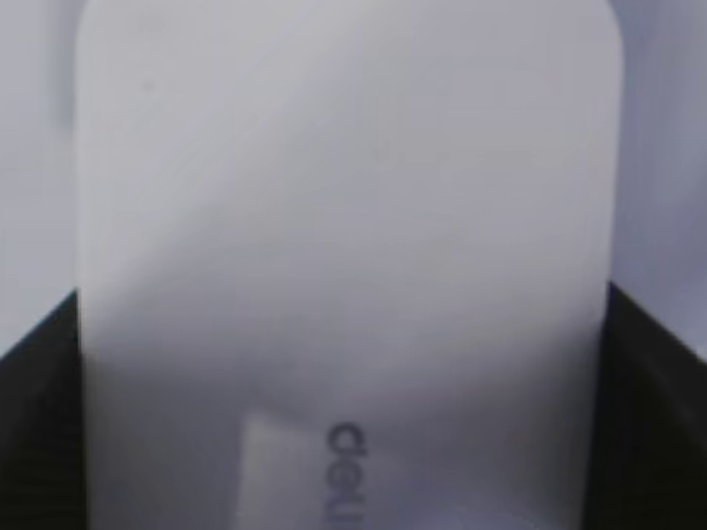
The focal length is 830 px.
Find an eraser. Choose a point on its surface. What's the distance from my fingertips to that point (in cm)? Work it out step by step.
Where the fingertips would meet: at (340, 320), depth ≈ 12.1 cm
Eraser: at (345, 263), depth ≈ 9.5 cm
Ahead = object depth - fingertip depth = 9.5 - 12.1 = -2.6 cm
Right of the fingertips ≈ 0.1 cm
Down from the fingertips ≈ -1.2 cm
Total distance = sqrt(ahead^2 + right^2 + down^2) = sqrt((-2.6)^2 + 0.1^2 + (-1.2)^2) = 2.9 cm
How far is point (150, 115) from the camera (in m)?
0.092
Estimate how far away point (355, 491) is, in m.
0.099
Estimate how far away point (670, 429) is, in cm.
8.0
